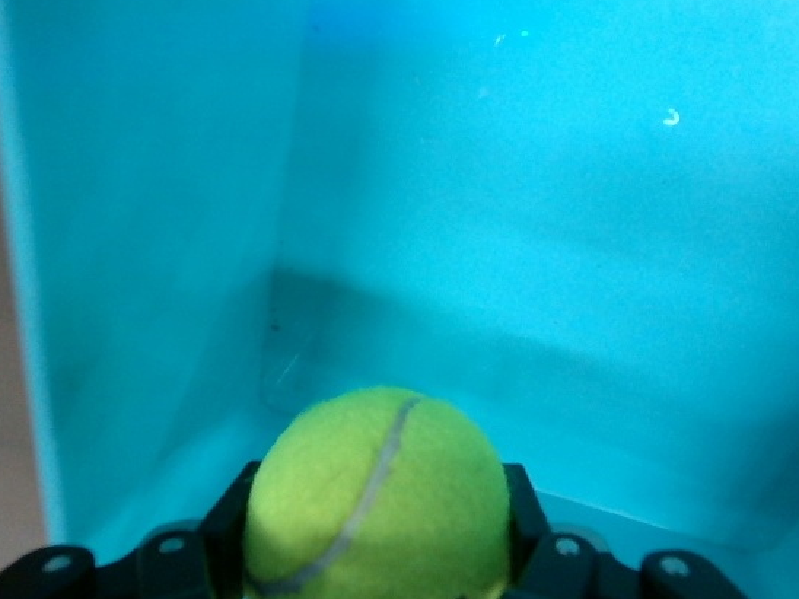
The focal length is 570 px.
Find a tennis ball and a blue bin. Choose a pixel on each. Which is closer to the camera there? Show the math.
Tennis ball: pixel (379, 525), depth ~ 10.8 cm
Blue bin: pixel (554, 182), depth ~ 18.0 cm
Depths: 10.8 < 18.0
Answer: tennis ball
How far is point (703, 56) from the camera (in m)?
0.157
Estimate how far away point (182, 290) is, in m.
0.152
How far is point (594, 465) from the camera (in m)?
0.225
